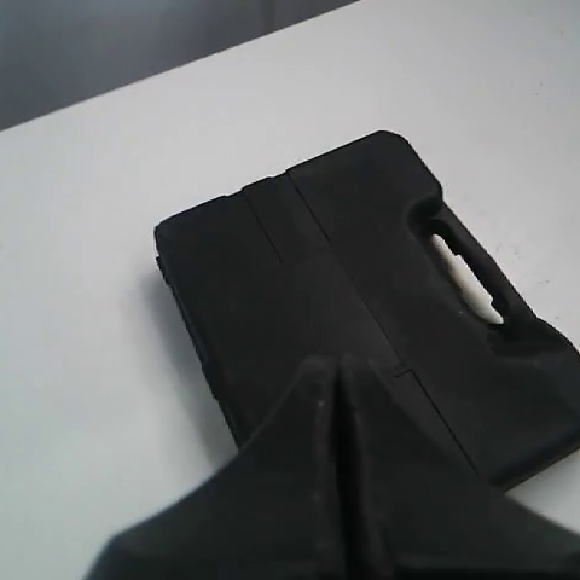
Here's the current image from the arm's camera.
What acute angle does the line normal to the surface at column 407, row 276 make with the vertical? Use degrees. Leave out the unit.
1
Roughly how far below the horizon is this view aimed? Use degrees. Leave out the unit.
61
